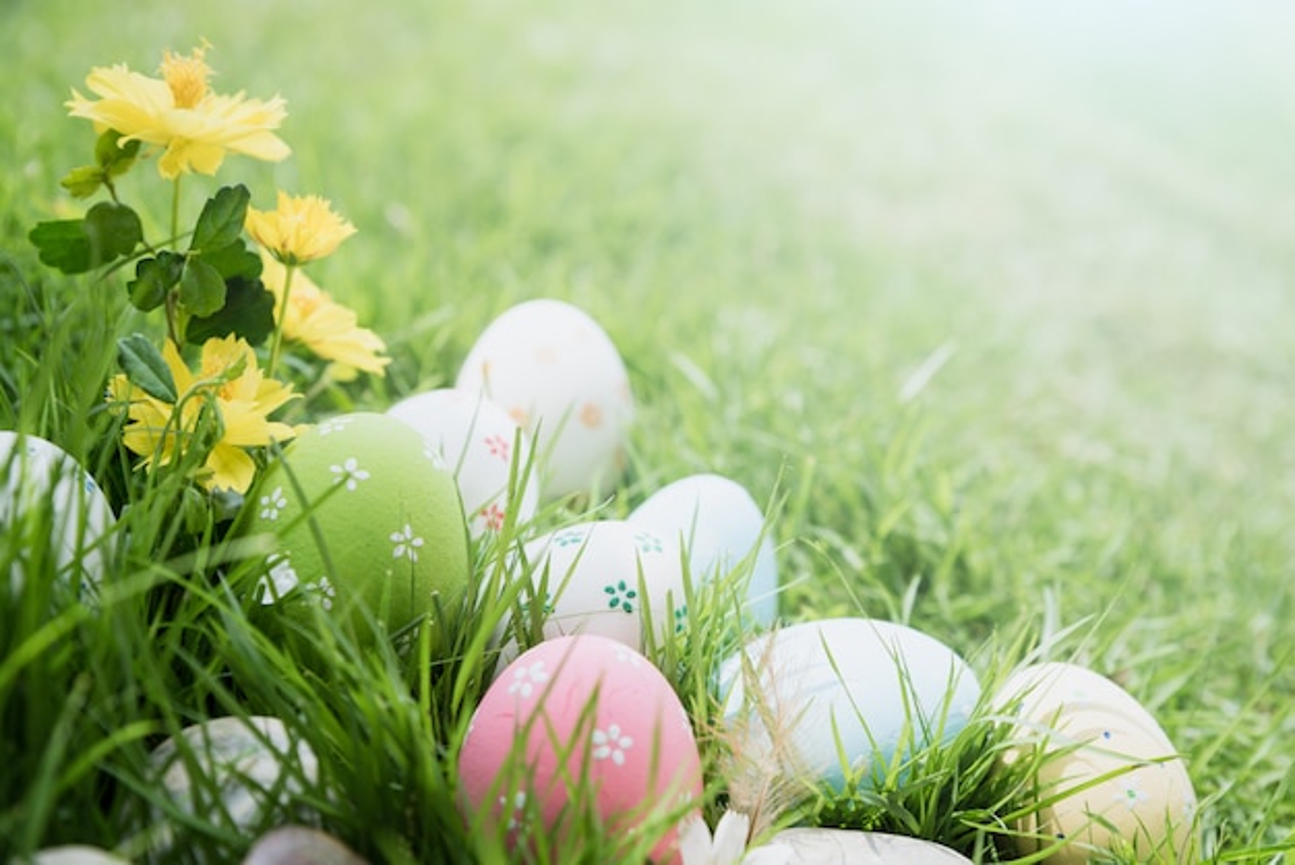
Give me the depth of the green stem near (172, 294). Report lengths in centimetres. Round it.
around 43 cm
Determine whether the green easter egg near (360, 524) is narrower than 8 cm.
yes
For a two-finger grasp, how wide is the easter egg near (849, 694)? Report lengths in centimetres. Round it.
around 4 cm
How long is the easter egg near (849, 694) please? Report lengths in centimetres. Round it.
around 6 cm
How long would the yellow flower near (181, 114) be if I held it up to a ruler? Report lengths in centimetres. Round it.
around 5 cm
how far is the green stem near (172, 294) from the green easter egg near (360, 524) in real life
Report lengths in centimetres. Round it.
around 7 cm
What's the camera's distance to the green easter egg near (360, 524)? Report lengths in centimetres. Round it.
around 41 cm
